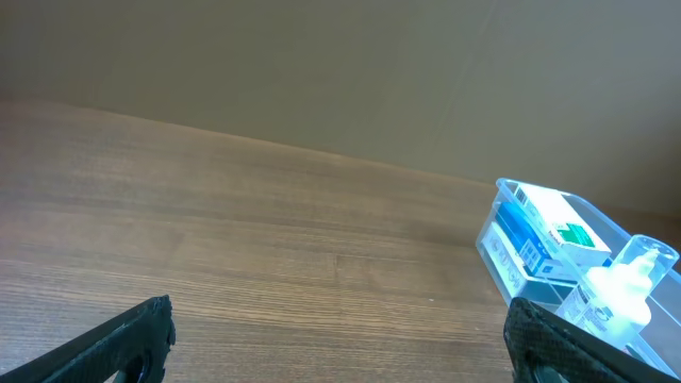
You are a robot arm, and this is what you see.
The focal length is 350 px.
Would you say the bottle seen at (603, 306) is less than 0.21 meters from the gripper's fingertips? no
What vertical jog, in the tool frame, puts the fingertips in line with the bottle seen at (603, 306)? 0.135 meters down
